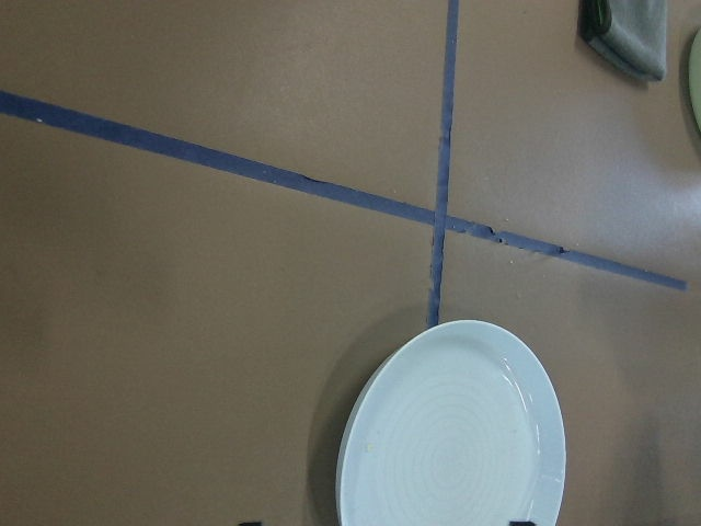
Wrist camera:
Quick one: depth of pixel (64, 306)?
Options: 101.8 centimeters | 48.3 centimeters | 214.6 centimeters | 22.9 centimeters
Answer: 22.9 centimeters
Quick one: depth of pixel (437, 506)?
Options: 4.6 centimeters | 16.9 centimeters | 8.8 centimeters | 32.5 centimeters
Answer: 32.5 centimeters
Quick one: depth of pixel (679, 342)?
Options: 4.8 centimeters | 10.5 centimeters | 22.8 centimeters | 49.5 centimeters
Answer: 49.5 centimeters
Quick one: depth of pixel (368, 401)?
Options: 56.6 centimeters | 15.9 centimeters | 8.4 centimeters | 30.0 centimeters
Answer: 30.0 centimeters
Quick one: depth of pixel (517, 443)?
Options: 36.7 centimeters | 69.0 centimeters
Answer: 36.7 centimeters
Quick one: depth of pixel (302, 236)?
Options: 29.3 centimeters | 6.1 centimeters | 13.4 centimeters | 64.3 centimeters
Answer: 29.3 centimeters
